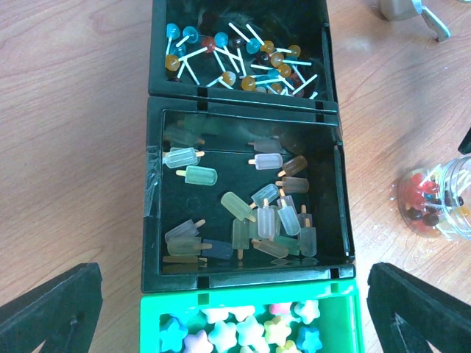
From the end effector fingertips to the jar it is 285 mm.
